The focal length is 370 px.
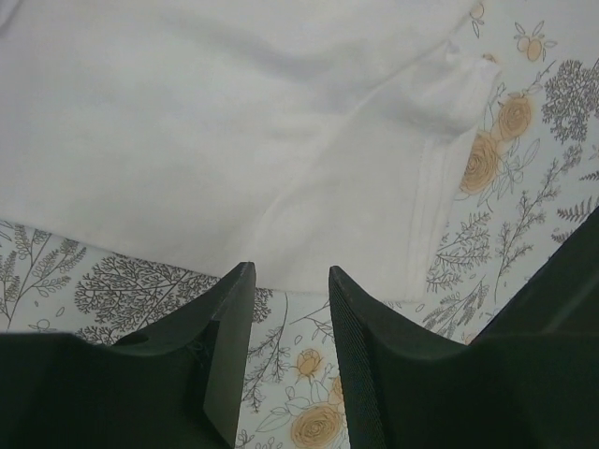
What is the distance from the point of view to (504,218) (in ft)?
0.861

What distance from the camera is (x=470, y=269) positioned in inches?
10.48

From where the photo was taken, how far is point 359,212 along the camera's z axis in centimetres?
22.8

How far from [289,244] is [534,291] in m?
0.212

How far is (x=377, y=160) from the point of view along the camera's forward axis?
0.731ft

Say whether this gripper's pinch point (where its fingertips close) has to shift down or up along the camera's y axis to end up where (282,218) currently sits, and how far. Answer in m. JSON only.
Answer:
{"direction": "up", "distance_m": 0.024}

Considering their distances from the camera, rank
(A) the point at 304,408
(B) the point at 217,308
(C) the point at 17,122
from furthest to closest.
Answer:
1. (A) the point at 304,408
2. (C) the point at 17,122
3. (B) the point at 217,308

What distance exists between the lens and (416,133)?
0.225m

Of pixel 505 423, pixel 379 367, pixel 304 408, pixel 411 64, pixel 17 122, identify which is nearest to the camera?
pixel 505 423

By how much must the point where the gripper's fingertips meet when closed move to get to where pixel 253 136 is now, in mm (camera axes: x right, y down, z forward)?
(-20, -67, 49)

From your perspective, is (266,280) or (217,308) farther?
(266,280)

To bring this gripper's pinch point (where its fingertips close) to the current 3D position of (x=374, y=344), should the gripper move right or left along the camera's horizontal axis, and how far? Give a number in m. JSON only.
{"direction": "right", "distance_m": 0.018}

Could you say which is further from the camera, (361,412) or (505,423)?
(361,412)

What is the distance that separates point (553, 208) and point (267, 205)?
221 millimetres

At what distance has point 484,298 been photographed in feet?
0.910

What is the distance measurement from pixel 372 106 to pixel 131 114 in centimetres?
13.1

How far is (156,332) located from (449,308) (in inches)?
9.54

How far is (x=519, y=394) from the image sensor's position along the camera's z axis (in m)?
0.031

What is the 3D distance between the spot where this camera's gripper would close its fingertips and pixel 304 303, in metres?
0.091

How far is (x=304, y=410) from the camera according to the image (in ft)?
0.843

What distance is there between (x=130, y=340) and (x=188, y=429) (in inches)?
0.83

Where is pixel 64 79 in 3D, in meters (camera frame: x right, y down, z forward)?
(-0.105, -0.069, 0.167)

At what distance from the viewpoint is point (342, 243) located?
231 millimetres

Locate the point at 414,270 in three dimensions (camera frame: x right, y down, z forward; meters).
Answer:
(0.084, 0.030, 0.252)

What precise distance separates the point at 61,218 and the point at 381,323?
0.169 m

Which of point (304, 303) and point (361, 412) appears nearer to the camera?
point (361, 412)

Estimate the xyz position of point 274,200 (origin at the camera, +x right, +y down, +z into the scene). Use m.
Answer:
(-0.010, -0.016, 0.211)
